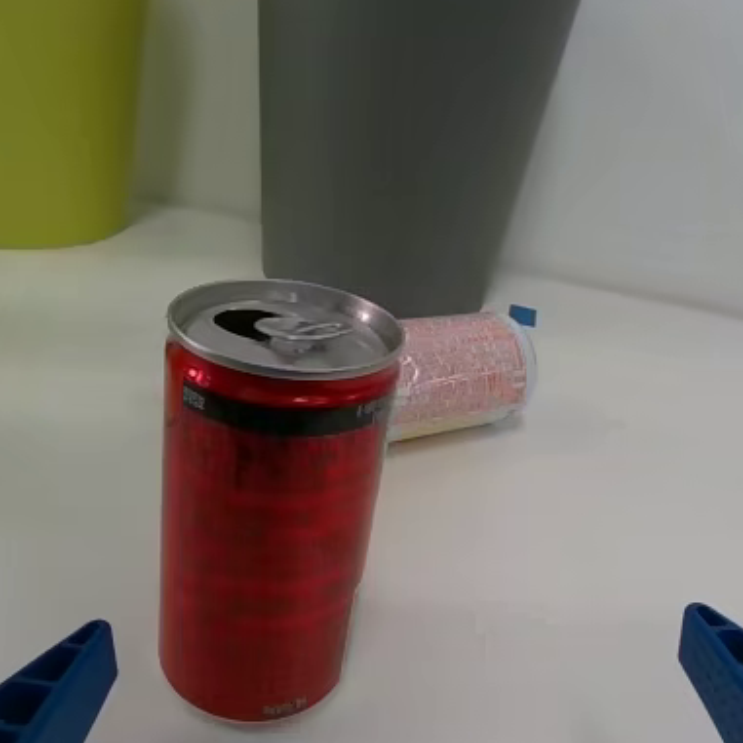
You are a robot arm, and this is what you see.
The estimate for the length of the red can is 0.112 meters.
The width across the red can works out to 0.049 meters.
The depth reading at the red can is 0.160 meters.
